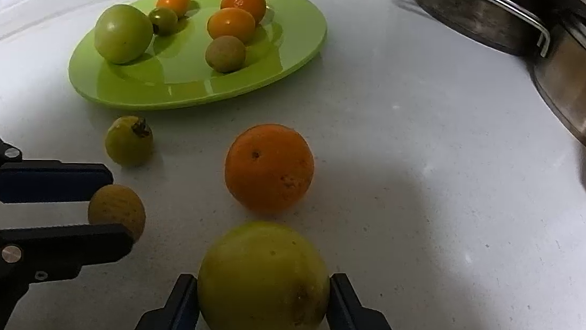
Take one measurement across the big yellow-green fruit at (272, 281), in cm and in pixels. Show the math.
Real span ≈ 4.4 cm
Opposite edges: (209, 327), (316, 250)
Apparent span = sqrt((316 - 209)^2 + (327 - 250)^2) = 132 px
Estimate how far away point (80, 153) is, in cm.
19.3
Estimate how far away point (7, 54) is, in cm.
30.9
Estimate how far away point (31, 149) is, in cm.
20.0
